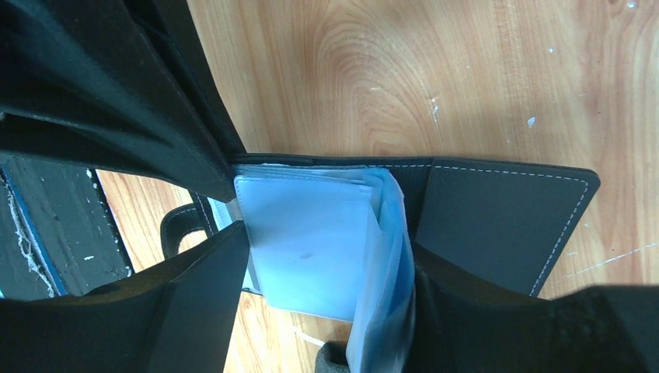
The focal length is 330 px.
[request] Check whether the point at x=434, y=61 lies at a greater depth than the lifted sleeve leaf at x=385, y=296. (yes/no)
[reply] Yes.
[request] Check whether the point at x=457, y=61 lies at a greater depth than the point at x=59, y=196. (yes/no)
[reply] No.
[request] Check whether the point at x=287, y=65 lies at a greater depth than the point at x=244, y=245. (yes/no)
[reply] Yes.
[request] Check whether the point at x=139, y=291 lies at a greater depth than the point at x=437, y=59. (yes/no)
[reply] No.
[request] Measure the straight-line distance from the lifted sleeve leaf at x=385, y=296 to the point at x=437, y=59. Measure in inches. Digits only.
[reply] 4.1
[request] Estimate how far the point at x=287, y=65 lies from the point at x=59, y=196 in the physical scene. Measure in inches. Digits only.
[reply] 6.9
